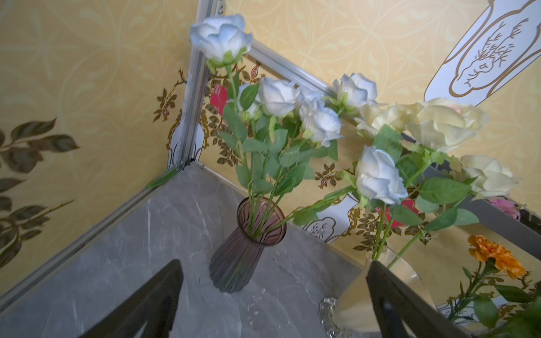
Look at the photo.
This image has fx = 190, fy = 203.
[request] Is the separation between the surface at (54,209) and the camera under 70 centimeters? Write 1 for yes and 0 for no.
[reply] 1
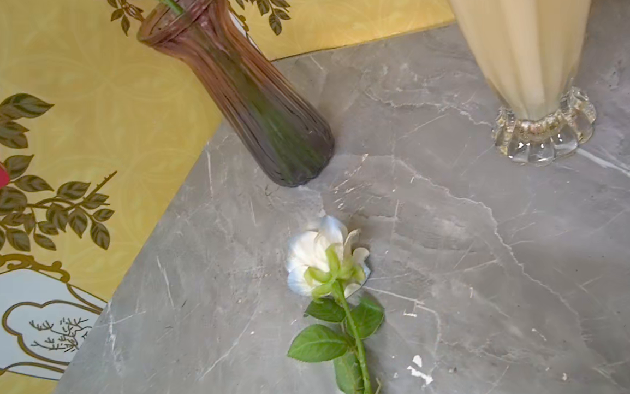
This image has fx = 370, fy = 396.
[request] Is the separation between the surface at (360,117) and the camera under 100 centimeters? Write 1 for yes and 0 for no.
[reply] 1
